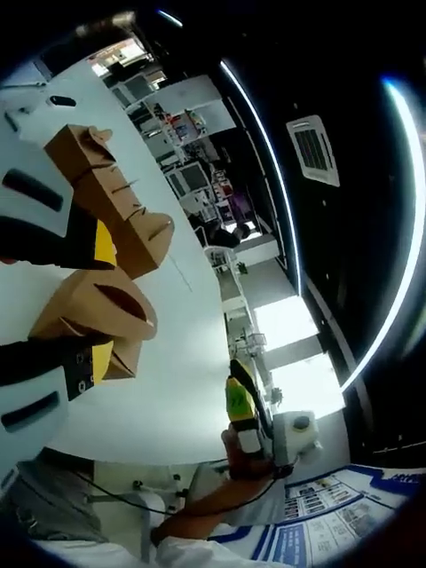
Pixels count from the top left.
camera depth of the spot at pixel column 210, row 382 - 0.589 m
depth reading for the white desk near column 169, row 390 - 0.350 m
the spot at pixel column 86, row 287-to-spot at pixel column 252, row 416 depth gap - 0.027 m
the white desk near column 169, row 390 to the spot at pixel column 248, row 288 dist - 5.591 m
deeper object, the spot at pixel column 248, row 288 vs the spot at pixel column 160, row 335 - the spot at pixel column 248, row 288
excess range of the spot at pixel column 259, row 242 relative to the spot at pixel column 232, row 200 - 2.540 m
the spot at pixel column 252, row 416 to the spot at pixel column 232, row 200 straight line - 3.435 m
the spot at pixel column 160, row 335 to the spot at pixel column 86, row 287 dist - 0.271 m
